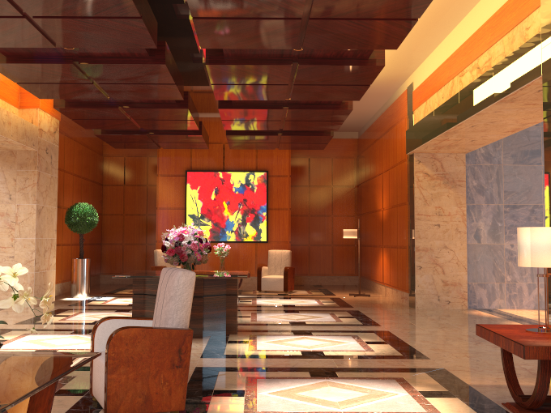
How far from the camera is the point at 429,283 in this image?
41.4 feet

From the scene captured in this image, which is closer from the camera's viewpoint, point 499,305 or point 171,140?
point 499,305

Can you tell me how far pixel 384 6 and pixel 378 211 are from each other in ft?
32.5

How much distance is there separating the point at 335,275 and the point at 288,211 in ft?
10.1

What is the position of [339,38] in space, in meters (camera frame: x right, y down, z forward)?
(0.66, -1.76, 7.48)

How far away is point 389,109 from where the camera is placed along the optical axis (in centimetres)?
1501

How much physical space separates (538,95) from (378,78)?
19.0ft

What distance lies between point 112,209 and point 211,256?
12.4 ft

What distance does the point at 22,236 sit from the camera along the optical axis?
12.5m

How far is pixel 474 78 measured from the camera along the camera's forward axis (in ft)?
30.2

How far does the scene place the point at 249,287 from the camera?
679 inches

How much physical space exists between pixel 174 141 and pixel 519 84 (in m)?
9.11

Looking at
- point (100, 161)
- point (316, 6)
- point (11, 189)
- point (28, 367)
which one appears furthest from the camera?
point (100, 161)

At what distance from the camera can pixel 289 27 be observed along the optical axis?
710 cm

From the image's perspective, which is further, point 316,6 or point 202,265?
point 202,265

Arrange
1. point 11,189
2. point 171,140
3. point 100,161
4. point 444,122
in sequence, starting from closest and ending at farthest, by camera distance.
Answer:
point 444,122, point 11,189, point 171,140, point 100,161

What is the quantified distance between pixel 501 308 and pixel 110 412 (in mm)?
9615

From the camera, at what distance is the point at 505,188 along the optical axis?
42.2 feet

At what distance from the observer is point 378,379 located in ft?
20.1

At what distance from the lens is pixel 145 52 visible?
8.38 metres

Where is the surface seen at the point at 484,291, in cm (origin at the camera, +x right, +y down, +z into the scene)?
(367, 150, 1277)

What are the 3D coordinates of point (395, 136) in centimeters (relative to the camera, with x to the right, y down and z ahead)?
(236, -139, 1422)
